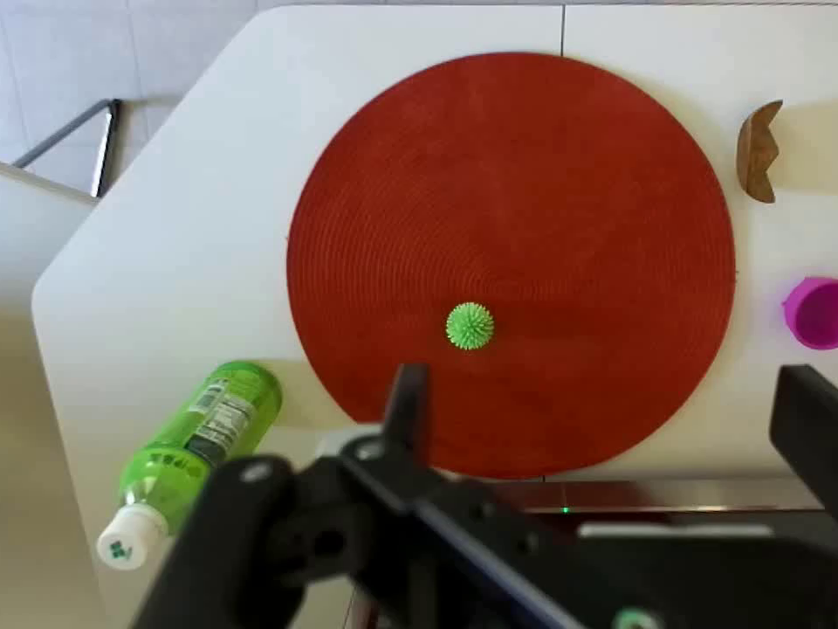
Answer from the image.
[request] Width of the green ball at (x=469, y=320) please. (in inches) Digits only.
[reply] 1.5
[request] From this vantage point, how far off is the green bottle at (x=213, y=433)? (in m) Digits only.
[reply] 0.463
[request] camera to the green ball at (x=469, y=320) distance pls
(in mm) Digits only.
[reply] 513
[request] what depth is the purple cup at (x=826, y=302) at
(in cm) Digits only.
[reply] 52.4
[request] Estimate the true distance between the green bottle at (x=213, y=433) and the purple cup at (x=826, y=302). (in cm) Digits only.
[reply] 48.9
